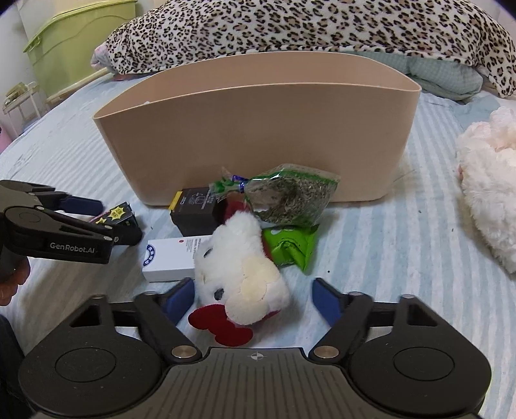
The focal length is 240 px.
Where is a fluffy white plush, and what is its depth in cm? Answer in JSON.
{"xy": [232, 262], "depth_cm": 13.3}
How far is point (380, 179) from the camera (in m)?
0.188
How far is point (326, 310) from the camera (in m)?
0.106
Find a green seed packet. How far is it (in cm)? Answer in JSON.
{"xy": [291, 245], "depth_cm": 17.4}
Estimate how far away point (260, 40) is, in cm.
51.2
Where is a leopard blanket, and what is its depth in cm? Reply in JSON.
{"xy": [174, 34], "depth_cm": 56.4}
